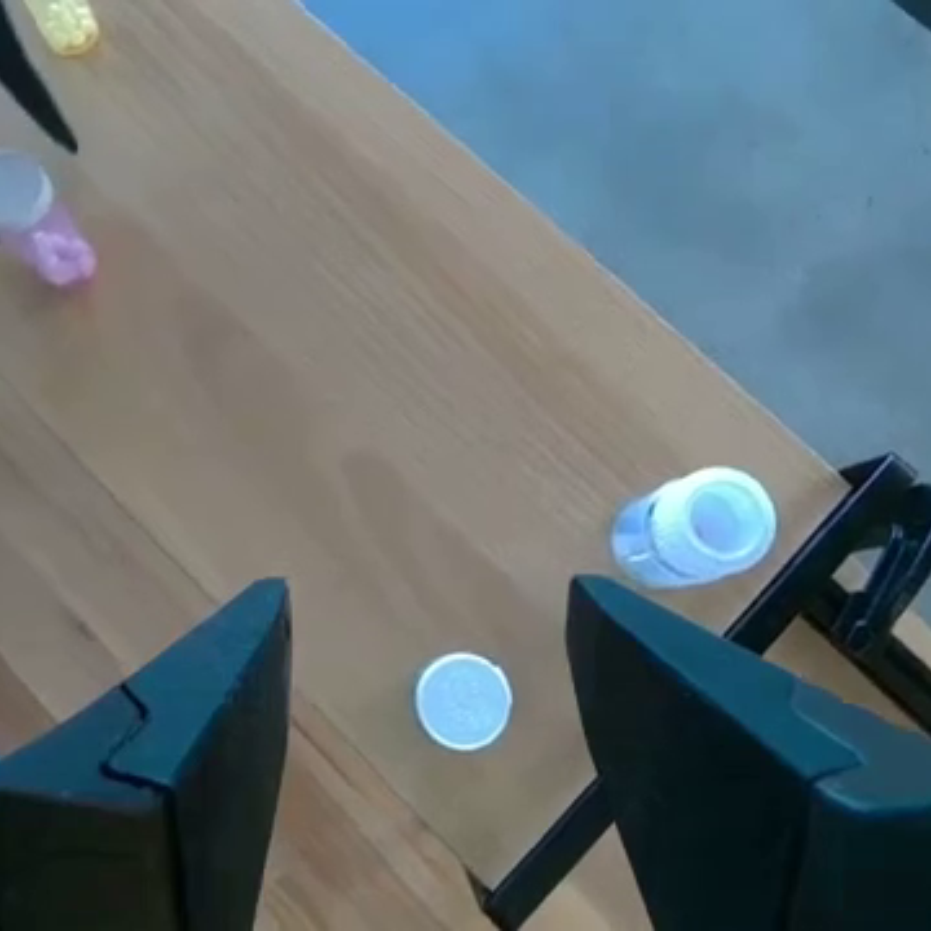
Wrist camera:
vertical fingertip jog to the white cap at [464, 694] in wrist frame:
0.087 meters down.
fingers to the white bottle at [694, 534] forward along the approach axis:
0.130 meters.
jaw tips to the white cap at [464, 694] forward along the approach axis:
0.104 meters.
the white bottle at [694, 534] lateral displacement from the fingertips:
0.088 meters to the right.
